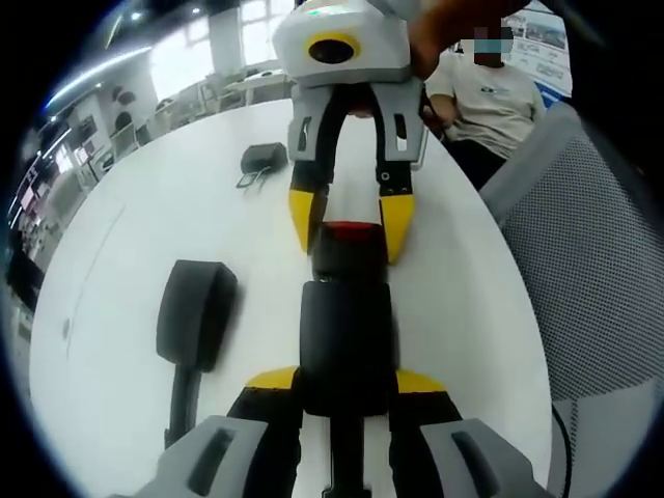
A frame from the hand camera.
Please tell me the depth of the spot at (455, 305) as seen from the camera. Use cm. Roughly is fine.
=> 15
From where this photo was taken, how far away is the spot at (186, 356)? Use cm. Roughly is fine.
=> 11
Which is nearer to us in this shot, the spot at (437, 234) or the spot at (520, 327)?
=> spot at (520, 327)
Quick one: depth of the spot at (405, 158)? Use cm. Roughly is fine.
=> 13
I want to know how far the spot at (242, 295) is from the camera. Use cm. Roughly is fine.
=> 16
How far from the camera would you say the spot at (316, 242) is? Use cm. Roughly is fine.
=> 16
